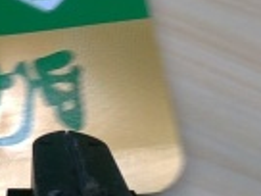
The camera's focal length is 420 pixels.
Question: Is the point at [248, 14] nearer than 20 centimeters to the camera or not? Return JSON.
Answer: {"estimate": true}

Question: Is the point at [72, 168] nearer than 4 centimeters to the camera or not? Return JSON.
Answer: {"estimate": false}

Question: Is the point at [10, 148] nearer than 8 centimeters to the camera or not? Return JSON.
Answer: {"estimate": false}

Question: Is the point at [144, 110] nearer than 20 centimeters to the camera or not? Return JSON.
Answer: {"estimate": true}

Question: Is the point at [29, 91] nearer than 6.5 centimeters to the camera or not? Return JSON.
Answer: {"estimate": false}

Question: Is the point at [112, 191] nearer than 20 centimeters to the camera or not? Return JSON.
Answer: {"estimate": true}

